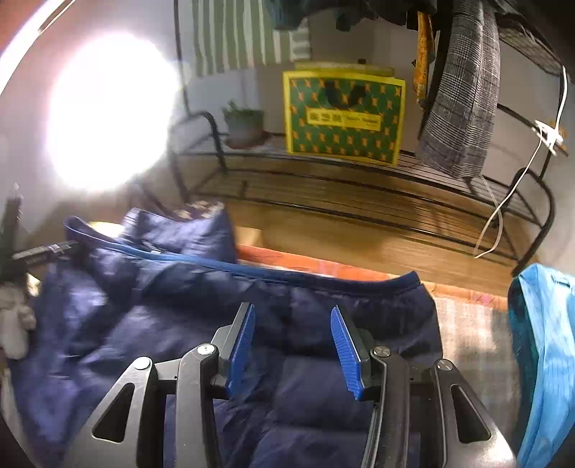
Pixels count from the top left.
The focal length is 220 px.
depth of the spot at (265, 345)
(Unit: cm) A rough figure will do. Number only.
17

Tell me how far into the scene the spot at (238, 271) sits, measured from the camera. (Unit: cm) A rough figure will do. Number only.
20

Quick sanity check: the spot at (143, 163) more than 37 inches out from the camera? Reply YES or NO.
NO.

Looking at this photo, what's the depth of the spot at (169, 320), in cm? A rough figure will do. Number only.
18

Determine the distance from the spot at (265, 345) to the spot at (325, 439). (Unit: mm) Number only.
89

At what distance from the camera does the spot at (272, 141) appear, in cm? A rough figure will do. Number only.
78

